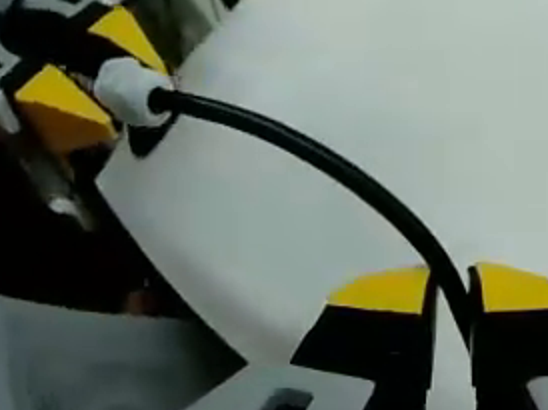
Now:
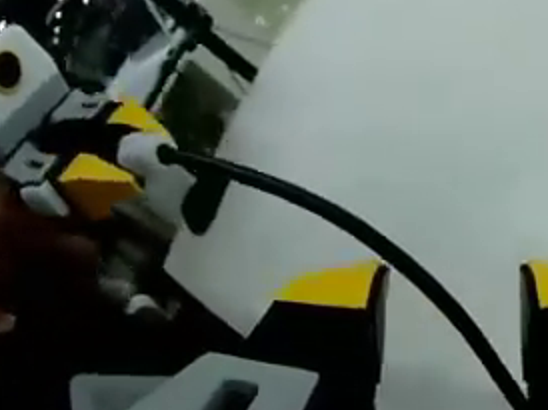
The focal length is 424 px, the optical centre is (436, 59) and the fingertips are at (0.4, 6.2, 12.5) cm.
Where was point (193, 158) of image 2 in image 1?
[189, 101]
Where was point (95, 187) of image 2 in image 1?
[58, 117]
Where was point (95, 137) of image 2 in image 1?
[70, 47]
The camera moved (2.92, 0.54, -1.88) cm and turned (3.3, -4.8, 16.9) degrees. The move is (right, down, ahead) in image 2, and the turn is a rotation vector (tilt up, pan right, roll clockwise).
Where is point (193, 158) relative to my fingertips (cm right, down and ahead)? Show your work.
In image 1: (189, 101)
Lens distortion: too large to triangulate
Estimated depth ~ 13.4 cm
Right of the camera ~ -8.9 cm
Down from the camera ~ 3.6 cm
Offset = (right, down, depth) - fingertips = (-8.9, 3.6, 13.4) - (0.4, 6.2, 12.5) = (-9.3, -2.6, 0.9) cm
Between the fingers? no
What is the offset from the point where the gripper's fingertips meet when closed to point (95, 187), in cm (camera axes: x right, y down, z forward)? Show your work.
In image 1: (58, 117)
Lens distortion: too large to triangulate
Estimated depth ~ 13.5 cm
Right of the camera ~ -15.0 cm
Down from the camera ~ 5.6 cm
Offset = (right, down, depth) - fingertips = (-15.0, 5.6, 13.5) - (0.4, 6.2, 12.5) = (-15.4, -0.6, 1.0) cm
Between the fingers? no
